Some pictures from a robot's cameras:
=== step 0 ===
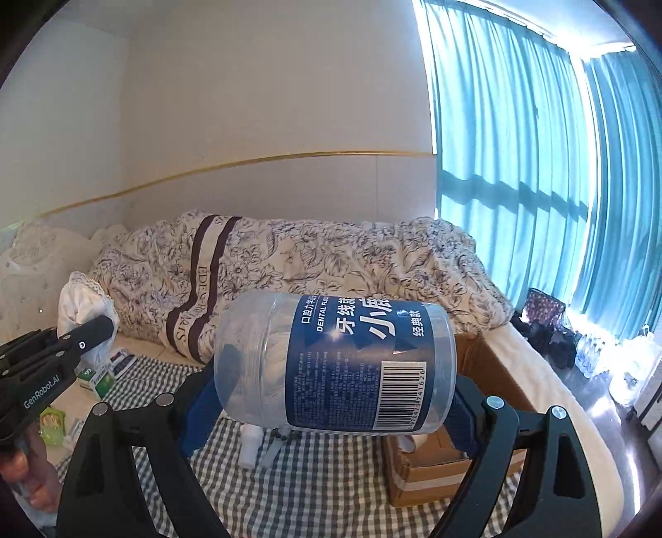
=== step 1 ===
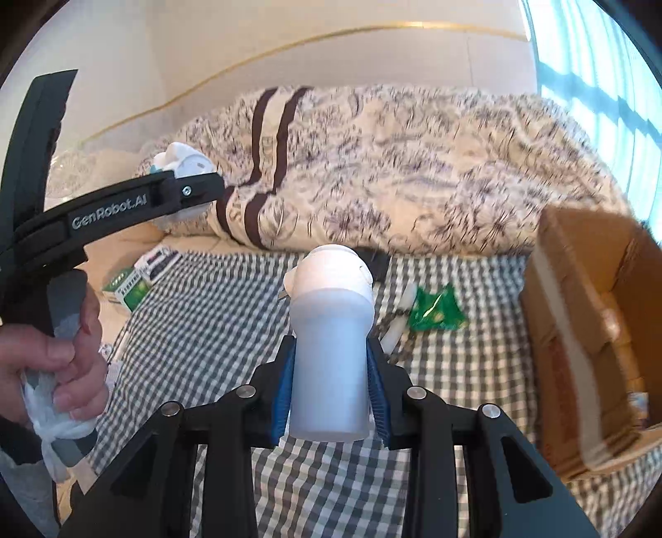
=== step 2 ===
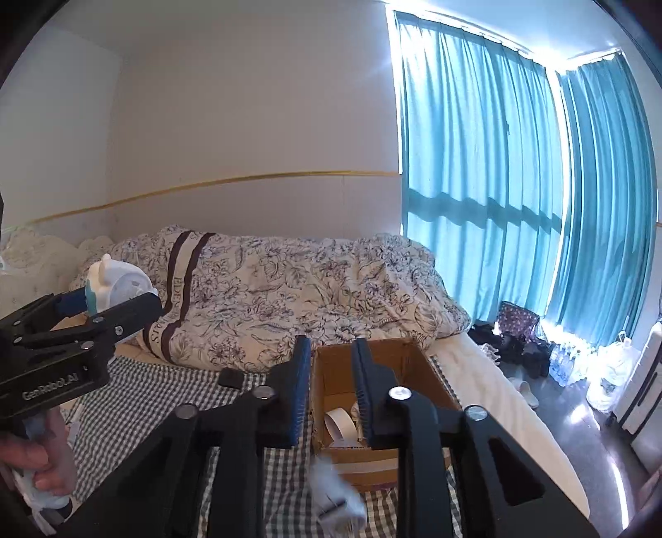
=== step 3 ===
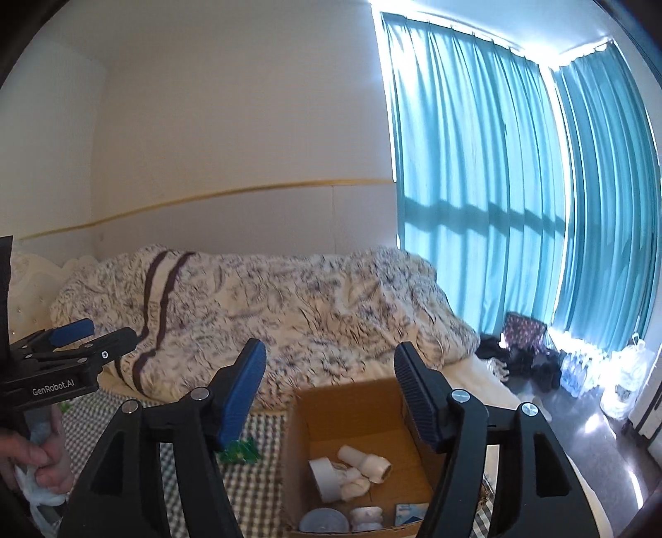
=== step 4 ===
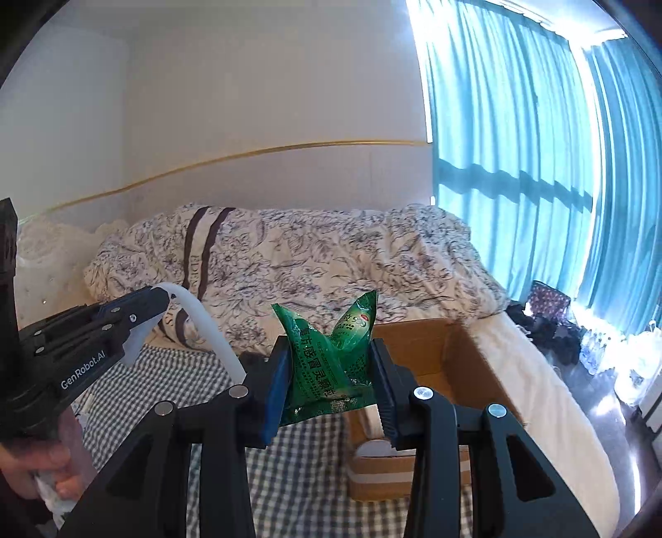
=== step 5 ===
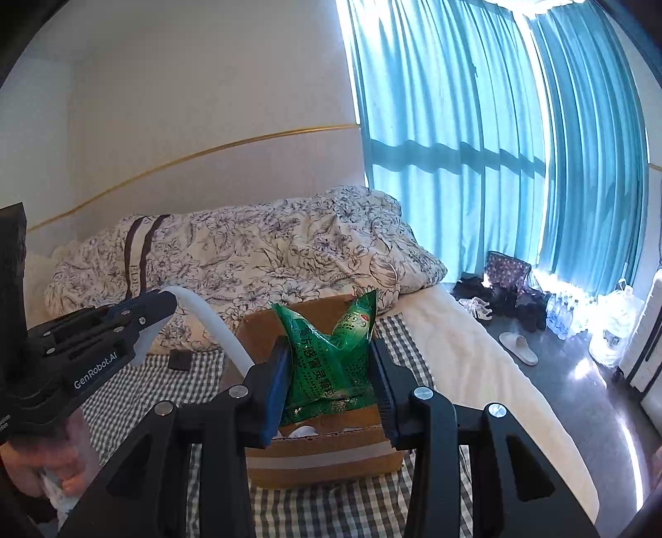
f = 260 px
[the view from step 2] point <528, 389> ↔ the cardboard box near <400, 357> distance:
1.294 m
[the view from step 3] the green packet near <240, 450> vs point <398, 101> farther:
Point <398, 101>
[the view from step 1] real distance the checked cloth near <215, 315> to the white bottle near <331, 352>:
0.382 m
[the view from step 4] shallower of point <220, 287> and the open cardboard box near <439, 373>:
The open cardboard box near <439, 373>
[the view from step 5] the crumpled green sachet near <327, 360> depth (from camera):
0.108 m
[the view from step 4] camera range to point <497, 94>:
0.992 m
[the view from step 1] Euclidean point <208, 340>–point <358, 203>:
0.358 m
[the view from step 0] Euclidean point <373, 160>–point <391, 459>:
1.262 m
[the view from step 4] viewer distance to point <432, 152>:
1.158 m
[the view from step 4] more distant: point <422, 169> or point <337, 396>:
Point <422, 169>
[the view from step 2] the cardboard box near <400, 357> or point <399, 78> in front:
The cardboard box near <400, 357>
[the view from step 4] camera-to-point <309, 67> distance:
1.015 m
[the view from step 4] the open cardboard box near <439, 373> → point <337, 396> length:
0.482 m
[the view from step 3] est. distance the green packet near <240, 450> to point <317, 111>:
1.419 m
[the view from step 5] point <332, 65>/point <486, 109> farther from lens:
Point <486, 109>
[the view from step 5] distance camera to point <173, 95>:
0.957 m
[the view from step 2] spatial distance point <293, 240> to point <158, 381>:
0.745 m
